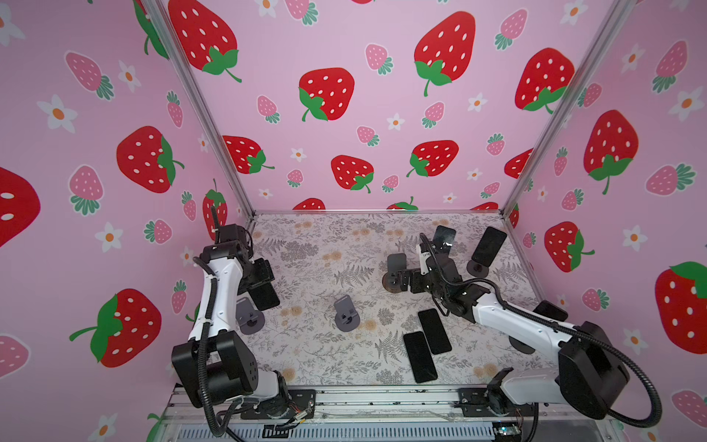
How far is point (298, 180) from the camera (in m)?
1.145
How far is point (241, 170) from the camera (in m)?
1.097
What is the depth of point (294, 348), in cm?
85.5
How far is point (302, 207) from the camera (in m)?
1.258
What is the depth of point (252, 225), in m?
1.207
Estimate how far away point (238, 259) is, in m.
0.565
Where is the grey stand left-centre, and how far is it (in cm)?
(347, 319), 85.9 cm
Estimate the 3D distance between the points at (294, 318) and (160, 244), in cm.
44.6
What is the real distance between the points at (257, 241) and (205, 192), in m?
0.276
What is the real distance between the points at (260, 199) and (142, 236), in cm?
56.7
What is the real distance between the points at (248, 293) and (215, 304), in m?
0.356
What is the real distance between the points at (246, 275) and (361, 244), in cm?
53.8
